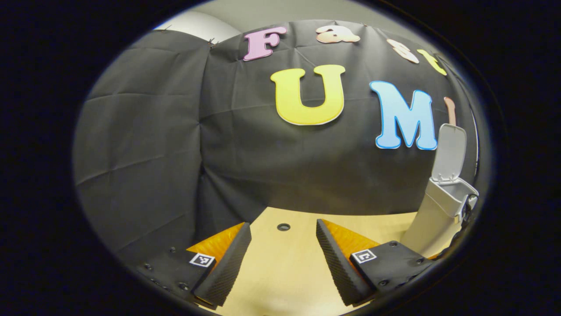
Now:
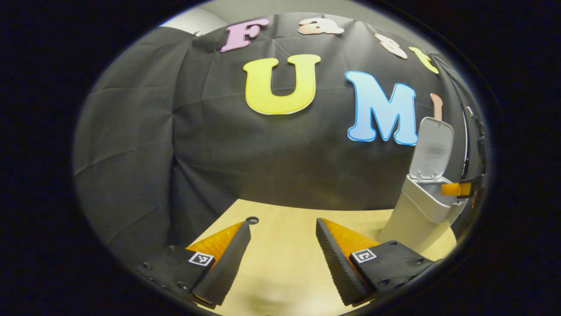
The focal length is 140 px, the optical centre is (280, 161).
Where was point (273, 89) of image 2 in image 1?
[303, 100]
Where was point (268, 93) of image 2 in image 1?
[298, 104]
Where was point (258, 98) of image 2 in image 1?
[289, 108]
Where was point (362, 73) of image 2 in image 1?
[384, 83]
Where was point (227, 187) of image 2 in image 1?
[257, 195]
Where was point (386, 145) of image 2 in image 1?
[410, 151]
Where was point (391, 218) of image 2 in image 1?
[415, 220]
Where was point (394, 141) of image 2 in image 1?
[417, 147]
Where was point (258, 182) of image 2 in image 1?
[290, 190]
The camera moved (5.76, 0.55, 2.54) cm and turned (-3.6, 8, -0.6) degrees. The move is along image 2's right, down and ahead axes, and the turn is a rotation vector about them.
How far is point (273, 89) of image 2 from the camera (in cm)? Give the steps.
Match in image 1: (303, 100)
Lens distortion: too large to triangulate
Depth by eye ≈ 53.1 cm
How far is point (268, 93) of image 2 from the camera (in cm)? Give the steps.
Match in image 1: (298, 104)
Lens distortion: too large to triangulate
Depth by eye ≈ 53.8 cm
